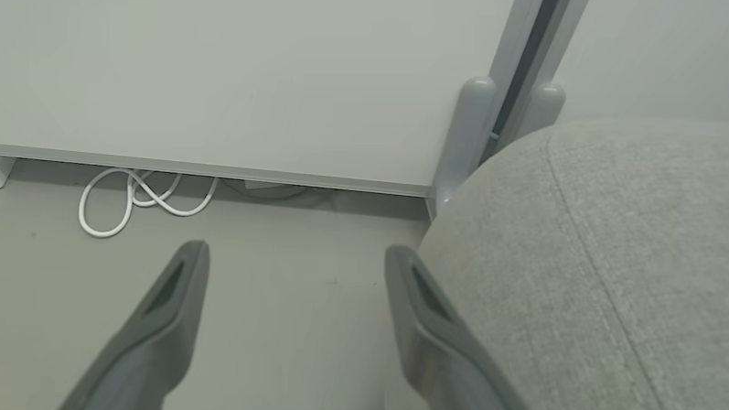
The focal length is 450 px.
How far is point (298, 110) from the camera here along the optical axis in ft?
1.85

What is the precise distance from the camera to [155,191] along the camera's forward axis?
0.66m

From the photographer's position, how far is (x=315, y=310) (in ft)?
1.79

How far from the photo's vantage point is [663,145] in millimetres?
234

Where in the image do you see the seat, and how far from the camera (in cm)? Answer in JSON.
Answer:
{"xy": [678, 320], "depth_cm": 15.2}

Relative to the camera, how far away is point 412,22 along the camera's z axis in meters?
0.51

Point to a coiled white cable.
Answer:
(144, 197)

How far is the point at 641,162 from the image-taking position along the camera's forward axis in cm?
22.3

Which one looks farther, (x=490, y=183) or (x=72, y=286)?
(x=72, y=286)

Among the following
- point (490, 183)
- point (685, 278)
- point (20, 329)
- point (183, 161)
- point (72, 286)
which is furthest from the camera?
point (183, 161)

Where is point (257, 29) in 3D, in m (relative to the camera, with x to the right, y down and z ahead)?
(-0.121, -0.196, 0.500)

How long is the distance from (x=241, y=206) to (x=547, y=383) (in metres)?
0.58

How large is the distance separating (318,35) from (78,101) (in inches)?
12.84

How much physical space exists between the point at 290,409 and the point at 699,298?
388 millimetres

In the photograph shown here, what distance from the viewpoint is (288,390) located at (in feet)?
1.51

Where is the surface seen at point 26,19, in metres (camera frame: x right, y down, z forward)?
(-0.391, -0.219, 0.475)

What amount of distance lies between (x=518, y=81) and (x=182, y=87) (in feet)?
1.32

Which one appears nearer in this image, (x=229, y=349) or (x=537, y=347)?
(x=537, y=347)

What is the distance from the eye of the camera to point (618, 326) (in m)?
0.16

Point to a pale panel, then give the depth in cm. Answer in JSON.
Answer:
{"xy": [131, 26], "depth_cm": 48.9}
